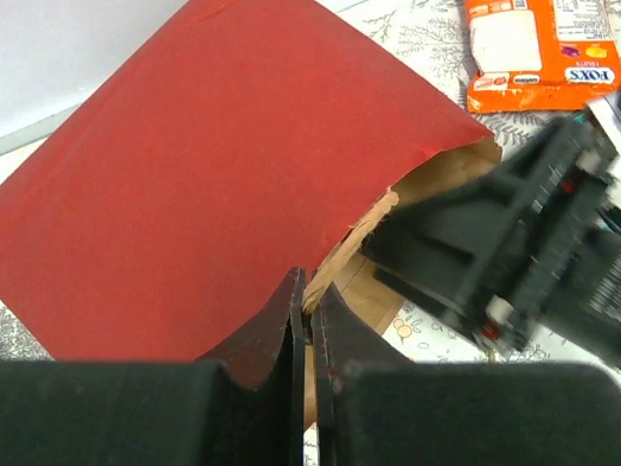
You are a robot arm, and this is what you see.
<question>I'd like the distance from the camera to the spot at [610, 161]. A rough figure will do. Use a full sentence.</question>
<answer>The depth of the spot at [610, 161] is 21 cm.</answer>
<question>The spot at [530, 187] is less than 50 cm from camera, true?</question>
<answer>yes</answer>
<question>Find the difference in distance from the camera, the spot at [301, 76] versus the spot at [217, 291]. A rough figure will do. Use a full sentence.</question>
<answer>Subtracting the depth of the spot at [217, 291] from that of the spot at [301, 76] gives 5 cm.</answer>
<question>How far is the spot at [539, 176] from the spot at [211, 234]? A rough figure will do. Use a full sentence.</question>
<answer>A straight line from the spot at [539, 176] to the spot at [211, 234] would be 18 cm long.</answer>
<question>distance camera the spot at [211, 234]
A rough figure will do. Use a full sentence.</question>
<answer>Measured from the camera, the spot at [211, 234] is 27 cm away.</answer>
